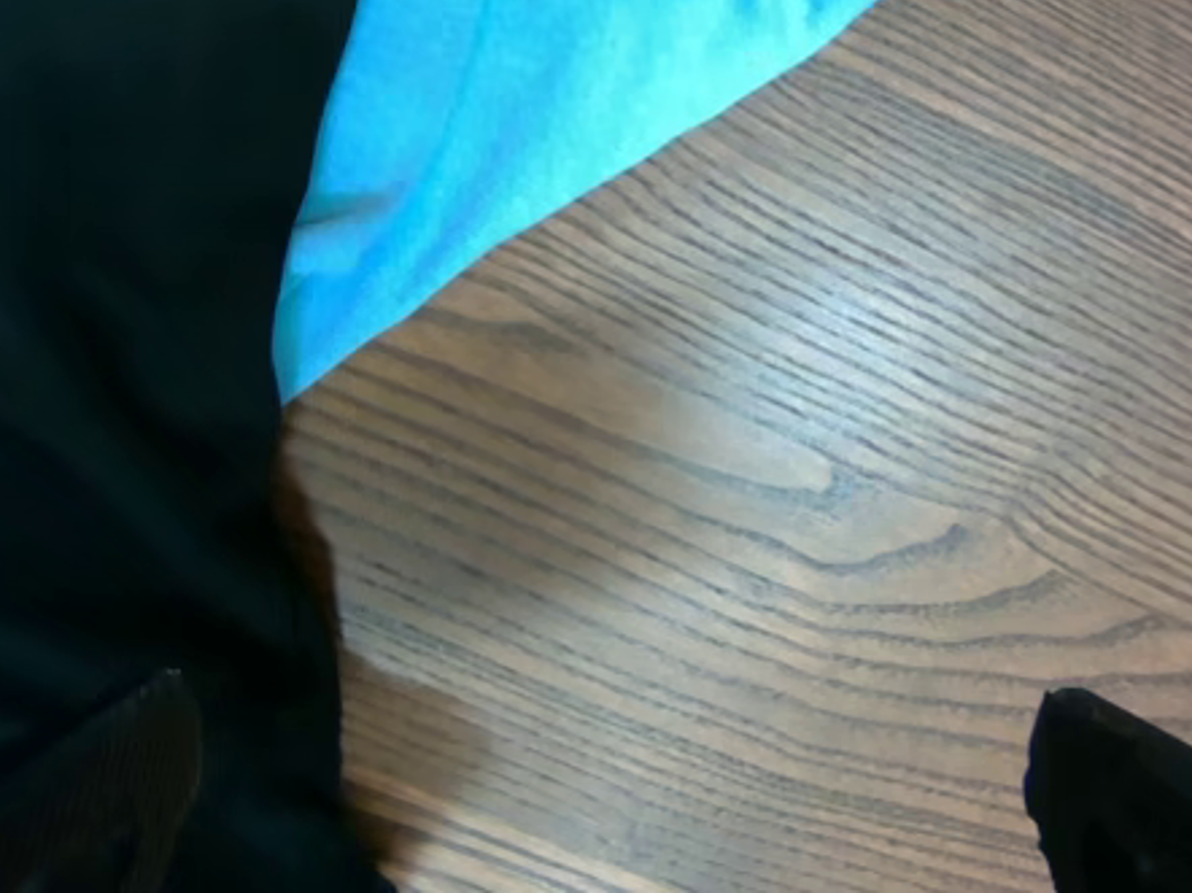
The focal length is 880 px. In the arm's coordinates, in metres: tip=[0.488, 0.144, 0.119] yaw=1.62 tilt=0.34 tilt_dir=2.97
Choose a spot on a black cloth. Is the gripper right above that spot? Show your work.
Black cloth: pixel (41, 82)
Where the gripper would land: (574, 484)
Error right in the image ≈ -0.114 m
Error up in the image ≈ 0.090 m
Image right, in the arm's axes = (cos(yaw), sin(yaw)) = (cos(1.62), sin(1.62)) = (-0.049, 0.999)
Image up, in the arm's axes = (-sin(yaw), cos(yaw)) = (-0.999, -0.049)
Move = error right * image right + error up * image up = -0.114 * (-0.049, 0.999) + 0.090 * (-0.999, -0.049) = (-0.084, -0.118) m
Target = tip + move = (0.488, 0.144) + (-0.084, -0.118) = (0.404, 0.026) m
Length of the move = sqrt((-0.084)^2 + (-0.118)^2) = 0.145 m
Lined up (within 0.02 m)? 0.145 >= 0.02, so no
